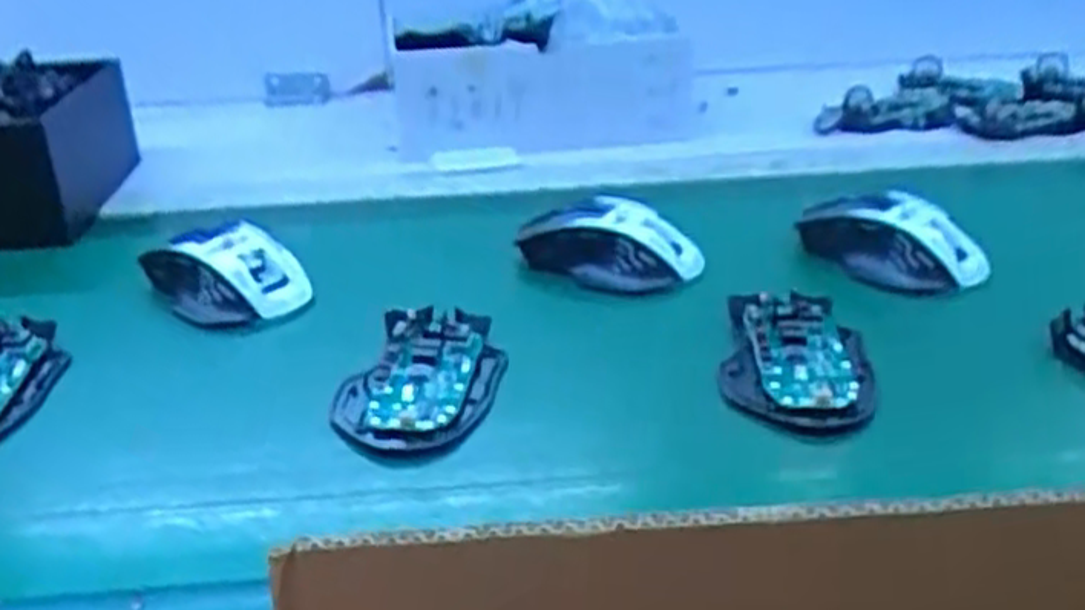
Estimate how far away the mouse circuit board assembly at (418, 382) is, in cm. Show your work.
Edge pixels: (336, 390), (498, 390)
Physical span ~ 8.3 cm
Span in the image = 498 - 336 = 162 px
Focal length ~ 1020 px
Distance = focal length * physical span / span in the image = 1020 * 8.3 / 162 = 52.3 cm
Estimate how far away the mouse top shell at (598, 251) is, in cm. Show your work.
Edge pixels: (516, 232), (705, 267)
Physical span ~ 12.1 cm
Span in the image = sqrt((705 - 516)**2 + (267 - 232)**2) = 192 px
Distance = focal length * physical span / span in the image = 1020 * 12.1 / 192 = 64.3 cm
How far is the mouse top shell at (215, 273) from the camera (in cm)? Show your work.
Edge pixels: (156, 291), (297, 258)
Physical span ~ 8.9 cm
Span in the image = sqrt((297 - 156)**2 + (291 - 258)**2) = 145 px
Distance = focal length * physical span / span in the image = 1020 * 8.9 / 145 = 62.6 cm
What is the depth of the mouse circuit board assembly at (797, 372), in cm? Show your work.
Edge pixels: (717, 373), (874, 373)
Physical span ~ 7.8 cm
Span in the image = 874 - 717 = 157 px
Distance = focal length * physical span / span in the image = 1020 * 7.8 / 157 = 50.7 cm
